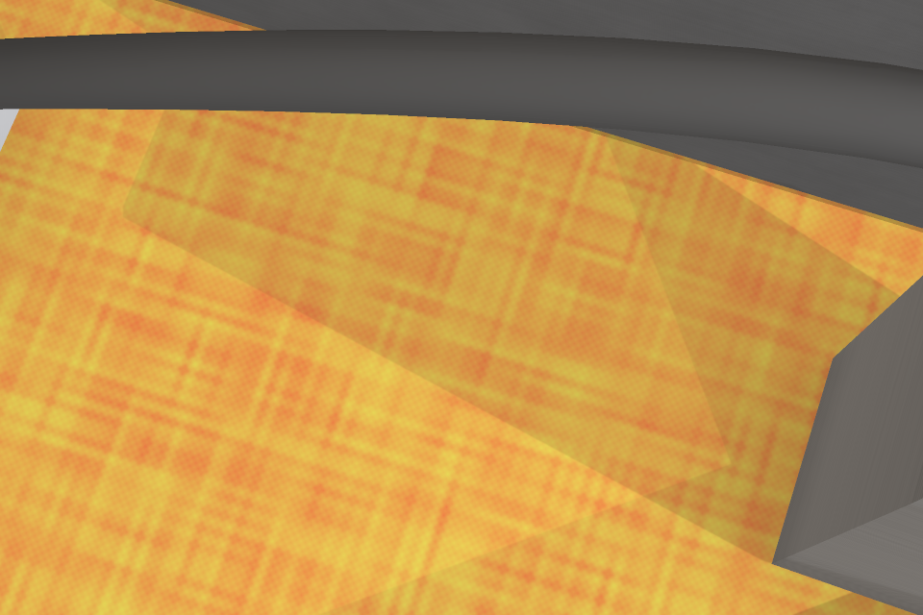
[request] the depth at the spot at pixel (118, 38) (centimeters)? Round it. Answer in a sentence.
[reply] Relative to the camera, the spot at pixel (118, 38) sits at a depth of 27 cm.
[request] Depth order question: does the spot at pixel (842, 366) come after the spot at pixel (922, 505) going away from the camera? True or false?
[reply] true
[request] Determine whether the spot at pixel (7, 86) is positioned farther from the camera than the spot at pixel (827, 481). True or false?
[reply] false
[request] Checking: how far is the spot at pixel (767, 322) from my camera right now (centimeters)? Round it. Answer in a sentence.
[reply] The distance between the lens and the spot at pixel (767, 322) is 41 cm.
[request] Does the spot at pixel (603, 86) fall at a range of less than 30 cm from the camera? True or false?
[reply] true
